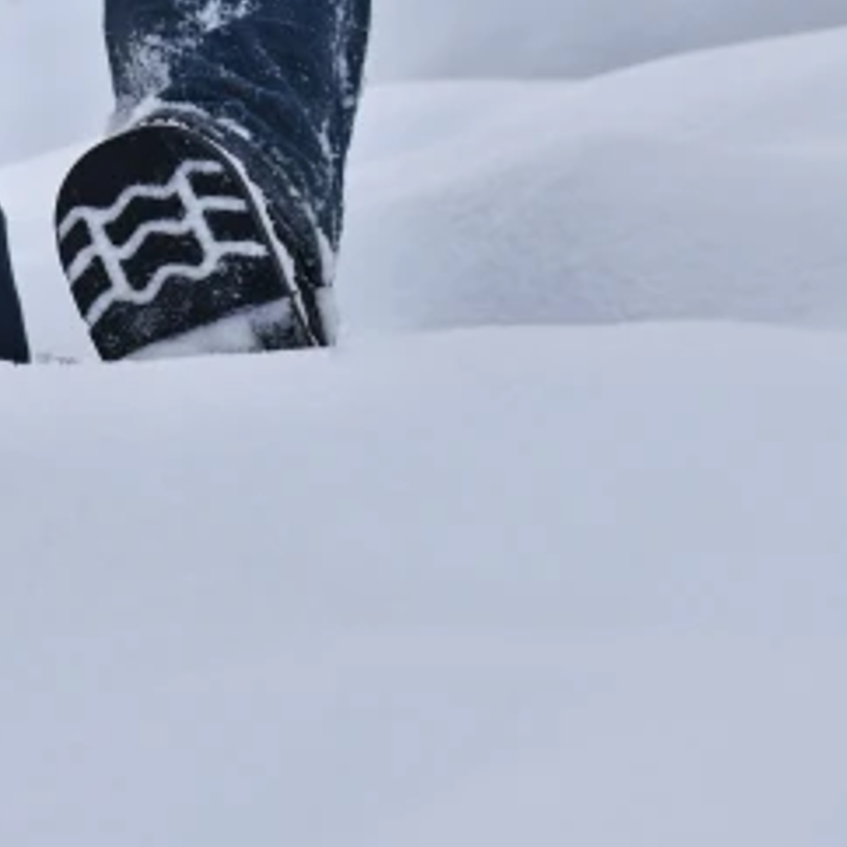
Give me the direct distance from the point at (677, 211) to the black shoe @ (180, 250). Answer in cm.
I'd say 79.2cm.

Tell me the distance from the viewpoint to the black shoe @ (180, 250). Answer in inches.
Its depth is about 81.5in.

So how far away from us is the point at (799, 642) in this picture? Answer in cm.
163.3cm or so.

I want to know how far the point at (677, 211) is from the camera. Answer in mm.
Approximately 2765mm.

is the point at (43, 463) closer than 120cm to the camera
no

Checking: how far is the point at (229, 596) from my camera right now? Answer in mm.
The point at (229, 596) sits about 1693mm away.

